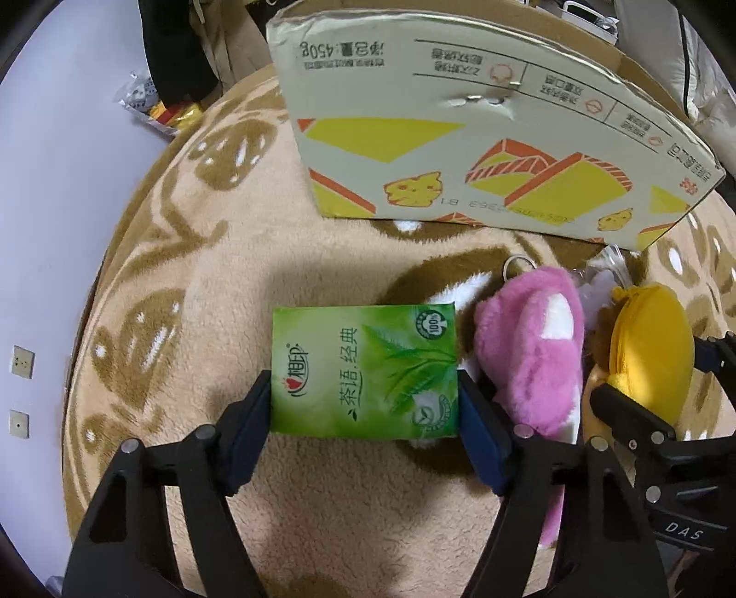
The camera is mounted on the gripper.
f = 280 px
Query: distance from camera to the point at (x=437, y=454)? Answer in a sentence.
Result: The camera is separated from the point at (x=437, y=454) by 11.6 cm.
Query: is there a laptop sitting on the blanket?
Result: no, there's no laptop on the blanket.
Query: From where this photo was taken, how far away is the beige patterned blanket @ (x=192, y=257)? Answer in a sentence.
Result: The beige patterned blanket @ (x=192, y=257) has a depth from the camera of 17.7 cm.
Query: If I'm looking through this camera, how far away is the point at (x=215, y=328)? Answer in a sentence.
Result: The point at (x=215, y=328) sits 14.5 cm from the camera.
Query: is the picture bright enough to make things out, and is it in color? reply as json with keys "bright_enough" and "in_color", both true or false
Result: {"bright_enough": true, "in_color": true}
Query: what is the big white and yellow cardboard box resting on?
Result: a beige and brown patterned blanket
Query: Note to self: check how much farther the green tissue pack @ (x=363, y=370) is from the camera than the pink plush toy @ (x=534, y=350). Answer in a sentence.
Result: Relative to the camera, the green tissue pack @ (x=363, y=370) is deeper than the pink plush toy @ (x=534, y=350) by 2.5 cm.
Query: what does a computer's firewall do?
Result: filters network traffic to block unwanted connections
